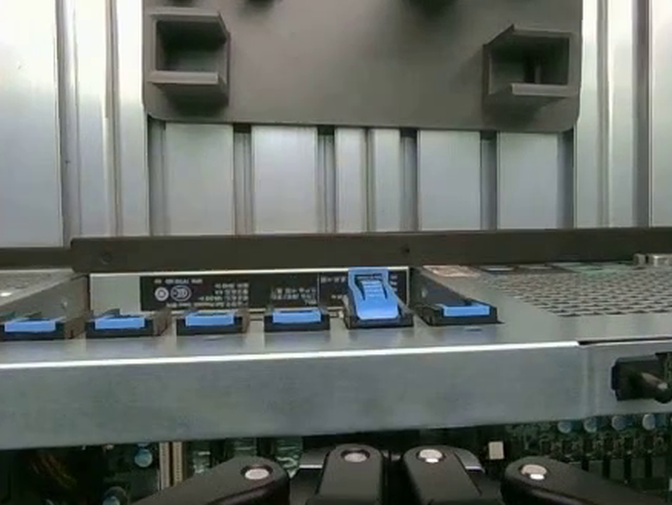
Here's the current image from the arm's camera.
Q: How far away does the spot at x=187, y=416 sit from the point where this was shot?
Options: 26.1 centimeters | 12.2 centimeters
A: 12.2 centimeters
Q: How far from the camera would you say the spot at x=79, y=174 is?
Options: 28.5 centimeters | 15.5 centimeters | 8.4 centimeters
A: 28.5 centimeters
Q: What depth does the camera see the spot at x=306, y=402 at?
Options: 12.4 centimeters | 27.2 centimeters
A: 12.4 centimeters
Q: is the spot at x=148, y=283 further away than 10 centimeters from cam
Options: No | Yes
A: Yes
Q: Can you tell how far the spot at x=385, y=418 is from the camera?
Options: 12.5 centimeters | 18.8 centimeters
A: 12.5 centimeters
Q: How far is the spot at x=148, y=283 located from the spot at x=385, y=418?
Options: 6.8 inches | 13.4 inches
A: 6.8 inches
